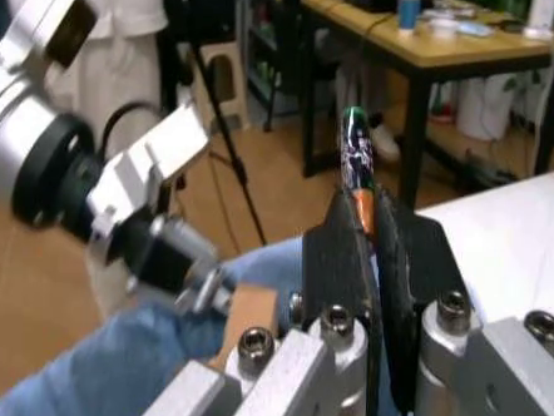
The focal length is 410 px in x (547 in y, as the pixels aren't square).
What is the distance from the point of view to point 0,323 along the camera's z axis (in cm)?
157.3

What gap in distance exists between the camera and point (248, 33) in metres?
3.228

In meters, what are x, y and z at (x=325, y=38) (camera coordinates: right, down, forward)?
(0.257, -0.668, 2.126)

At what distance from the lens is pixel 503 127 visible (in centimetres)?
264.0

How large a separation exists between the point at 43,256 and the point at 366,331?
6.743 ft

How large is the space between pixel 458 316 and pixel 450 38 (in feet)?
4.966

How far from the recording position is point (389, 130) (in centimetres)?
221.0

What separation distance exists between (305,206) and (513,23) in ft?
3.642

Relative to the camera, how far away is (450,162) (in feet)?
7.173

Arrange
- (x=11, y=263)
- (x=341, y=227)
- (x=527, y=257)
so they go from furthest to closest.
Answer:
(x=11, y=263) > (x=527, y=257) > (x=341, y=227)

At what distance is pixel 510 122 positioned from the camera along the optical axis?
9.186 ft

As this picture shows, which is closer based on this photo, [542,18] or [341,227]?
[341,227]

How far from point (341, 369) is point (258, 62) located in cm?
324.1

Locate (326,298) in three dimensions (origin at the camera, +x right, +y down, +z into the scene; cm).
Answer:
(1.2, 1.6, 9.3)

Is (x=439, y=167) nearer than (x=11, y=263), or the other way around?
(x=11, y=263)

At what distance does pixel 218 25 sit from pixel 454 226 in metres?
2.358

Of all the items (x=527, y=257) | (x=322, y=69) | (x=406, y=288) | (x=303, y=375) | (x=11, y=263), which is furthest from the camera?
(x=322, y=69)

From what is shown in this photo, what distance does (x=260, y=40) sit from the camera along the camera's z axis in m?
3.113

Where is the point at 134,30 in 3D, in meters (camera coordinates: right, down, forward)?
(-0.294, -0.278, 0.885)

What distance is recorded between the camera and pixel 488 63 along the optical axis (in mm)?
1309

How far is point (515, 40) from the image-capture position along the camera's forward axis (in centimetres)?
139.7

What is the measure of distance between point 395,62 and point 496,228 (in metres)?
0.941

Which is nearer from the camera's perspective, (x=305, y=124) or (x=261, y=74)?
(x=305, y=124)
